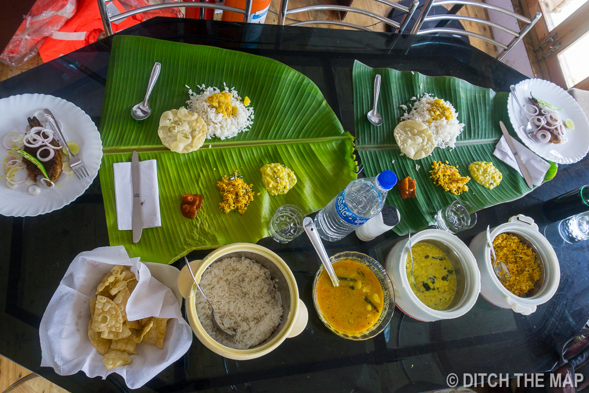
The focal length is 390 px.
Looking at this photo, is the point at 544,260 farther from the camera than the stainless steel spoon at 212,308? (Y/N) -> Y.
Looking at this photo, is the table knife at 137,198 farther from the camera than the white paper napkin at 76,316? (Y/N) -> Y.
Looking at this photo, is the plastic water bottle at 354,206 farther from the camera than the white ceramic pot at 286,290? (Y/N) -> Y.
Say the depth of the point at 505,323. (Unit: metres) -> ~0.989 metres.
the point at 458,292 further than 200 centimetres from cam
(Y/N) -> N.
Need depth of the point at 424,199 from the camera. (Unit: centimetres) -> ~102.7 centimetres.
